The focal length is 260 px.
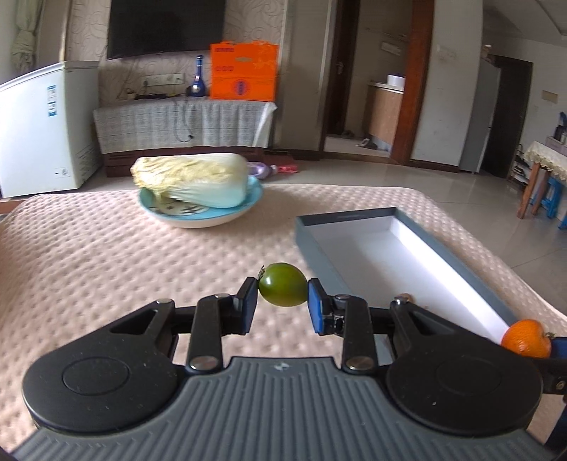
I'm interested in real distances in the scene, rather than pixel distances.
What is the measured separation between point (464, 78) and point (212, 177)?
301.3cm

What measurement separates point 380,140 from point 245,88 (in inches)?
82.29

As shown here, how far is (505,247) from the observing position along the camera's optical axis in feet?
4.474

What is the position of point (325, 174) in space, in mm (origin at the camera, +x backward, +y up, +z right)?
(-2011, 369, 325)

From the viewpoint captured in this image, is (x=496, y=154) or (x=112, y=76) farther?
(x=496, y=154)

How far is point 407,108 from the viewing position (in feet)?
7.395

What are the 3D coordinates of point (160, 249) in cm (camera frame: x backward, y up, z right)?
(-31.7, -3.5, -15.9)

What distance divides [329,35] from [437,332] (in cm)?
221.8

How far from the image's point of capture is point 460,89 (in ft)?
6.878

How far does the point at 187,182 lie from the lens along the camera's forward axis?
36.8 cm

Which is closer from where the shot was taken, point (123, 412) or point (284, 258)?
point (123, 412)

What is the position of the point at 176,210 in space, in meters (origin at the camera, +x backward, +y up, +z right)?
(-0.393, 0.018, -0.167)

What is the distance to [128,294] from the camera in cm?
24.4

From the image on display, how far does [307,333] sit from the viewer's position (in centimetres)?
23.3

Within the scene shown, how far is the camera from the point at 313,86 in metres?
1.899

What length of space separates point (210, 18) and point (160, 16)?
38.4 centimetres

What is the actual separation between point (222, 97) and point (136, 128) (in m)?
0.594

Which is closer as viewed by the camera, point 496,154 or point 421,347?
point 421,347

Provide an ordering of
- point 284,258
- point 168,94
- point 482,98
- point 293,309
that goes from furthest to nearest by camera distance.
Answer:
point 482,98
point 168,94
point 284,258
point 293,309

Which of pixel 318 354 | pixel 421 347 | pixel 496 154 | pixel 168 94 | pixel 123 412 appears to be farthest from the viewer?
pixel 496 154

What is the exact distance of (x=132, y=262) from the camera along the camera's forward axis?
0.287 meters

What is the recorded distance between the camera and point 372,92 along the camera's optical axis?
9.889 ft

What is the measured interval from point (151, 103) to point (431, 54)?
2.445 meters
